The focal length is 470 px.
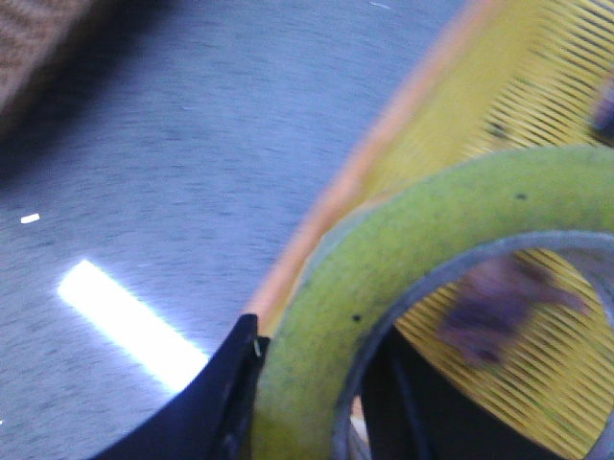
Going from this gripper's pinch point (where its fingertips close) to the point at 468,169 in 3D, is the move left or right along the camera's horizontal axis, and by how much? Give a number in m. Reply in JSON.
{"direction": "right", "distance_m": 0.028}

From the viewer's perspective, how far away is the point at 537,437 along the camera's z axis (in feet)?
0.89

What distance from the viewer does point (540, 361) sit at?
276mm

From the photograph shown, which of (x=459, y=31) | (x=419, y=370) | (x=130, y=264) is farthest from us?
(x=130, y=264)

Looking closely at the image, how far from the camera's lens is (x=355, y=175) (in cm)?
25.6

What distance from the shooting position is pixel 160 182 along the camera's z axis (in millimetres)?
317

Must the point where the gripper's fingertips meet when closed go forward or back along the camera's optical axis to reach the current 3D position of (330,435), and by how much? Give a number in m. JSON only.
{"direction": "back", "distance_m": 0.024}

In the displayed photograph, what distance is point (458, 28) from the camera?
262mm

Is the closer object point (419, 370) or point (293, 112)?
point (419, 370)

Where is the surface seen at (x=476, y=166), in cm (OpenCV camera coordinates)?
(3.3, -1.0, 9.0)

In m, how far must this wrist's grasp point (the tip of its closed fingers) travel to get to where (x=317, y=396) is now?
0.03

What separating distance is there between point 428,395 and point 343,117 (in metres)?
0.27

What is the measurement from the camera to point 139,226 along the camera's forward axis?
0.31 m

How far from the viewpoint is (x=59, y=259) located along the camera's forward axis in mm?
304

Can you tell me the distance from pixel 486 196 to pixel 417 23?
30.0 centimetres

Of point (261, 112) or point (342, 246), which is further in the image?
point (261, 112)

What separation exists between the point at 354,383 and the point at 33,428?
0.27 m

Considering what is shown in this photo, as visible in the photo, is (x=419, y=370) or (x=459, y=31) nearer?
(x=419, y=370)

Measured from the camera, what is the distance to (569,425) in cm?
27.1

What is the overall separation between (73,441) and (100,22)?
260 millimetres

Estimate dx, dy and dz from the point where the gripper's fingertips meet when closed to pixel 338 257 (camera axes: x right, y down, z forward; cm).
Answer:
(0.4, -2.5, -2.6)

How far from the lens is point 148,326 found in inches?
11.62

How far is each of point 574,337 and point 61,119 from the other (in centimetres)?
35.3

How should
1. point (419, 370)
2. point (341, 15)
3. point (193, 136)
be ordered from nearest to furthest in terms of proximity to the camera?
point (419, 370) → point (193, 136) → point (341, 15)

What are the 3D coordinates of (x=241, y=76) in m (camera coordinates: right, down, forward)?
(-0.044, -0.101, 0.335)

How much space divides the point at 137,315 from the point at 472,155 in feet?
0.77

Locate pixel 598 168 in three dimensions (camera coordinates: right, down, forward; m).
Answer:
(0.052, -0.009, 0.085)
